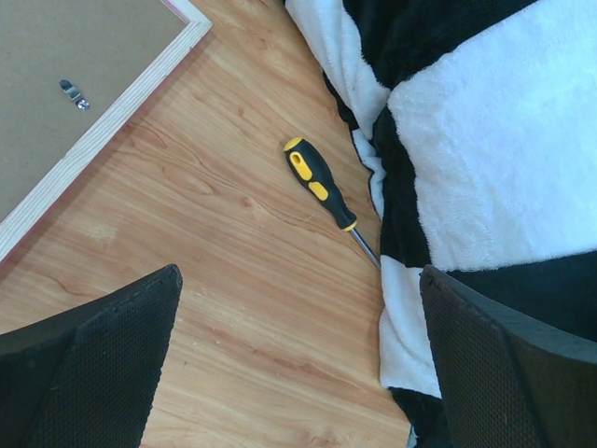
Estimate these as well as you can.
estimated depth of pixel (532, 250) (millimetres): 251
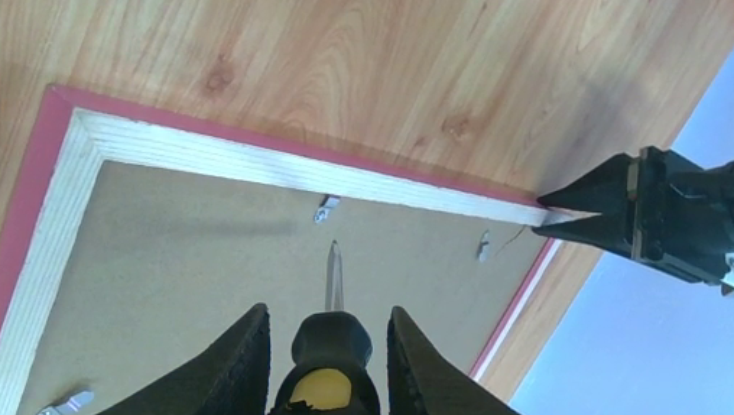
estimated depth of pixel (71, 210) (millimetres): 193
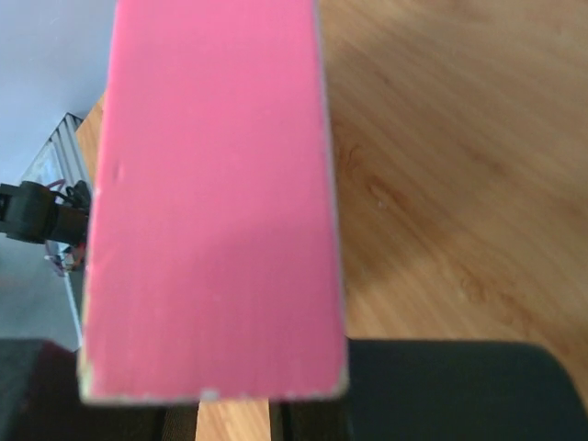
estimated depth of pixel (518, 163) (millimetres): 342
